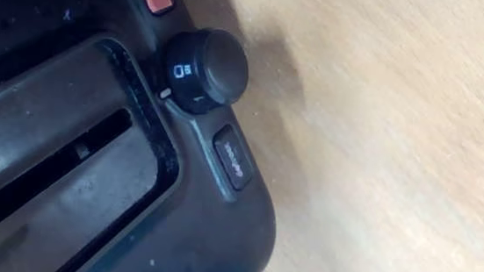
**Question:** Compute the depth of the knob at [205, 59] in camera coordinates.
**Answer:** 27.7 centimetres

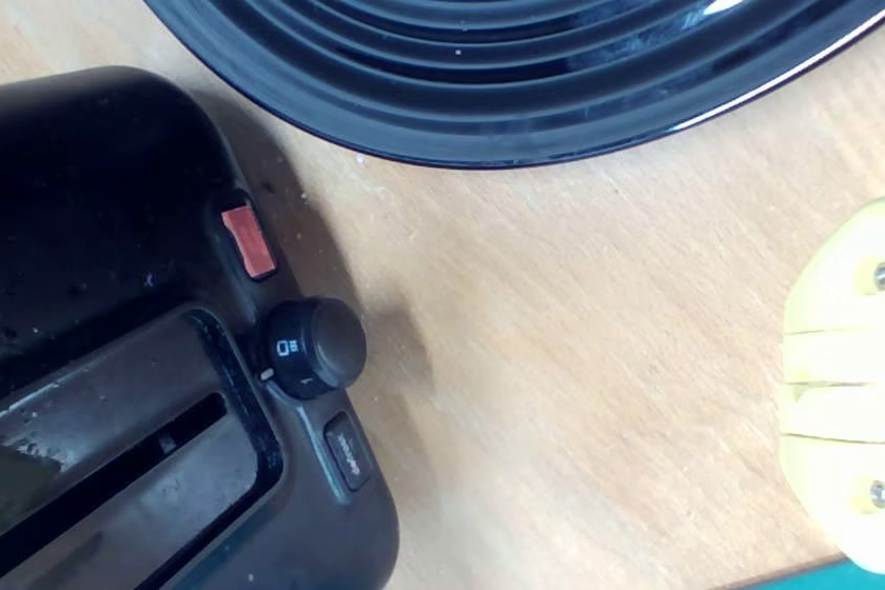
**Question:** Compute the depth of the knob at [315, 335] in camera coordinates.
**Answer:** 27.5 centimetres

